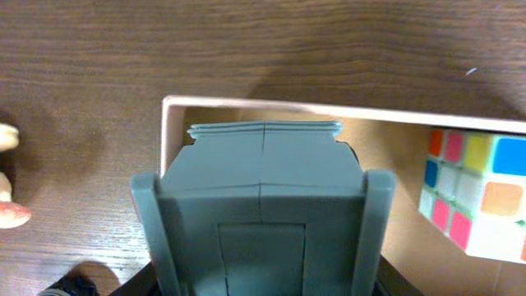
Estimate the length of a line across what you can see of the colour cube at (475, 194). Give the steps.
Actual size ≈ 6.0 cm
Edge pixels: (470, 255), (481, 132)
Size in pixels = √((481 − 470)² + (255 − 132)²) = 123 px
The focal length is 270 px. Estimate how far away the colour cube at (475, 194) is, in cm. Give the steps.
Distance from the camera = focal length × actual size / size in pixels = 270 × 6.0 / 123 = 13.2 cm
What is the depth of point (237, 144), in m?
0.080
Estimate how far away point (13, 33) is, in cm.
21.2
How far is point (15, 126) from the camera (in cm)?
22.5
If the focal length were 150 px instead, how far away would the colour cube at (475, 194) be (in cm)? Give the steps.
Distance from the camera = focal length × actual size / size in pixels = 150 × 6.0 / 123 = 7.3 cm
